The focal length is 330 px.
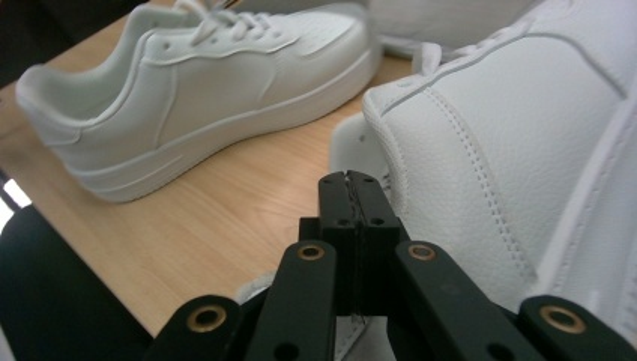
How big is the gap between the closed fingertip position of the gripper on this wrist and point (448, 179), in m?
0.04

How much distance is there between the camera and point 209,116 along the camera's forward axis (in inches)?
9.67

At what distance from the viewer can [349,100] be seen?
292 millimetres

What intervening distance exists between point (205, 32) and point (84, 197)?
18.0 cm

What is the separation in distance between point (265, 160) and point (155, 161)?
0.273 ft

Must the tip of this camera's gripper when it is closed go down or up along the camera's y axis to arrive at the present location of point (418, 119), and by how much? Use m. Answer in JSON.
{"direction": "up", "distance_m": 0.030}

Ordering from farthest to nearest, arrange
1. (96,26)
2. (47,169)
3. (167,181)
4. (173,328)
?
(96,26) > (47,169) > (167,181) > (173,328)

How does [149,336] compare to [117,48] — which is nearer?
[149,336]

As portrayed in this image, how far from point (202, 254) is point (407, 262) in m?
0.19

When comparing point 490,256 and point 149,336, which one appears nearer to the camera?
point 490,256

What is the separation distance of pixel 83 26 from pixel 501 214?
4.663 feet

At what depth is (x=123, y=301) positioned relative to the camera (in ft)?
0.70

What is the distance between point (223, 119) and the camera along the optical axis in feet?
0.83

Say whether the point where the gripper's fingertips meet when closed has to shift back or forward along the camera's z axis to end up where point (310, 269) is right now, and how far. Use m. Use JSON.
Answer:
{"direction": "back", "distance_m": 0.048}

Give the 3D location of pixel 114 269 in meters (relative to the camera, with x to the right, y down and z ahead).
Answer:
(-0.144, 0.064, 0.230)

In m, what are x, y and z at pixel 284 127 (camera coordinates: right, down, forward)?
(-0.028, -0.045, 0.279)

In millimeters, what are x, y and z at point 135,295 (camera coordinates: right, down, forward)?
(-121, 77, 215)

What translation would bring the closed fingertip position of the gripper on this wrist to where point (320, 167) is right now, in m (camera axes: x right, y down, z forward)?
(-0.007, -0.016, 0.140)

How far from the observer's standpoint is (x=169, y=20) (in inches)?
9.47

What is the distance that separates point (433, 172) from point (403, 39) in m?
0.26

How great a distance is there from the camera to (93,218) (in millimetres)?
263

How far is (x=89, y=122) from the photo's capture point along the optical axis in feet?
0.70

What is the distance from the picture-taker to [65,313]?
0.22 m

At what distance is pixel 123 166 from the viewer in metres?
0.24

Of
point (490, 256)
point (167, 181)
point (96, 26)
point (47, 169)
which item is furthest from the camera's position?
point (96, 26)

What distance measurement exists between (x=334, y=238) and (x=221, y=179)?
202 millimetres

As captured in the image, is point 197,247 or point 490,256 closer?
point 490,256
